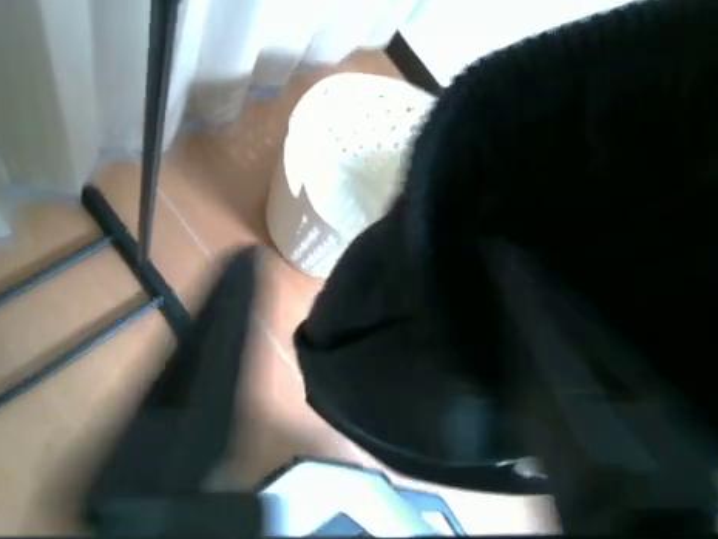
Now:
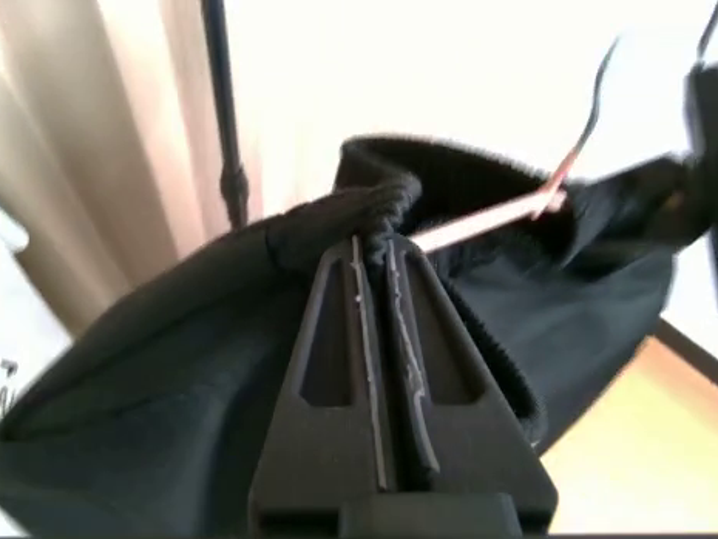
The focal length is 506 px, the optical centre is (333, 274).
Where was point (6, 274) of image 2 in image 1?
out of view
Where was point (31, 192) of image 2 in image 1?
out of view
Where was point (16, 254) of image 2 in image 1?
out of view
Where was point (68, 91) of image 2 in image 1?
out of view
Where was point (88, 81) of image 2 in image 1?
out of view
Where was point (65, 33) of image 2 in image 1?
out of view
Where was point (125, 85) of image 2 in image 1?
out of view
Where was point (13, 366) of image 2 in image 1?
out of view
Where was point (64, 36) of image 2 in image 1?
out of view
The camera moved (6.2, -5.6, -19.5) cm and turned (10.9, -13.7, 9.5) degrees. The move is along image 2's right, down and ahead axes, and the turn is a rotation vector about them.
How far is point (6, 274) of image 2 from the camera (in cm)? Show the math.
Same point in image 1: out of view, so can't triangulate
Depth by eye: about 63.6 cm
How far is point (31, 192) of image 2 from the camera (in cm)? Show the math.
Same point in image 1: out of view, so can't triangulate
Depth by eye: about 70.2 cm
